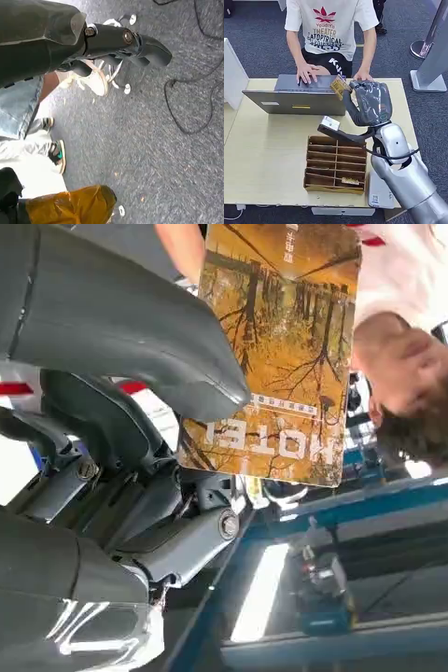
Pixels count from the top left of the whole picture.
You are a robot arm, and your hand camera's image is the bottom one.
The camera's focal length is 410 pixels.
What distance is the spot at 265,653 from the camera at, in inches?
Looks like 93.4 in.
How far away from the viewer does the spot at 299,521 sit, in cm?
Roughly 456.9 cm from the viewpoint.
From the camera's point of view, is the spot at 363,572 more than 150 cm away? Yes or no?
yes
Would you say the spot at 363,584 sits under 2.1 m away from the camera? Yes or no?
no
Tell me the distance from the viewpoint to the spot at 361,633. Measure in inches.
Looks like 87.1 in.
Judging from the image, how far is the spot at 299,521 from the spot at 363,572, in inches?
I'd say 47.7 in.
